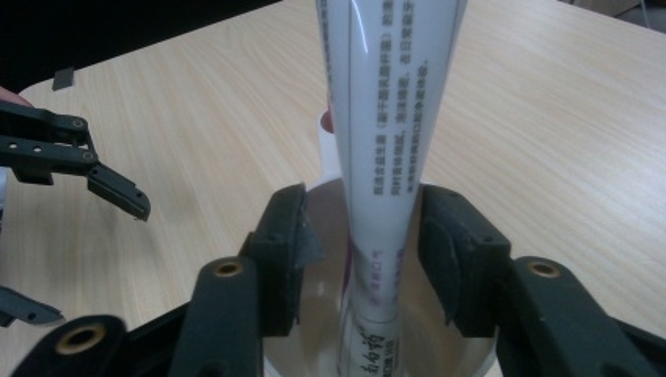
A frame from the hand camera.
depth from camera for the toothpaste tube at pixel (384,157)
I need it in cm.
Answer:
About 6.8 cm from the camera.
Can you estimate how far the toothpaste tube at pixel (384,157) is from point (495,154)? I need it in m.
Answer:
Looks like 0.219 m.
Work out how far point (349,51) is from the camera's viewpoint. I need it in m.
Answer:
That's 0.062 m.
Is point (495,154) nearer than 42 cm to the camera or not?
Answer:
yes
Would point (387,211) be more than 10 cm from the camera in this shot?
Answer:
no
